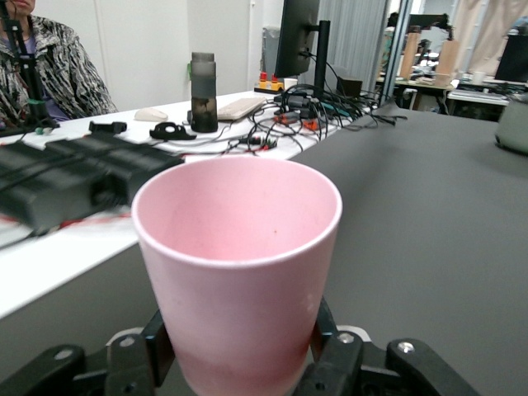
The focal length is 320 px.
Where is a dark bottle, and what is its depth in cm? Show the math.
Location: (204, 91)
Edge pixels: (203, 53), (203, 132)
Size in the image = 132 - 53 = 79 px
True size: about 21.1 cm
Depth = focal length * true size / size in the image = 320 * 21.1 / 79 = 85.5 cm
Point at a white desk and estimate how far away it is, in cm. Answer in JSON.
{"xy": [99, 239], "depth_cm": 41.7}
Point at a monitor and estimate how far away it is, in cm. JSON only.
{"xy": [297, 37], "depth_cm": 105.4}
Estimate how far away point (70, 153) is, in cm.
51.9
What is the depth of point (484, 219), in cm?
51.8
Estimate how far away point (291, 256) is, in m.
0.08
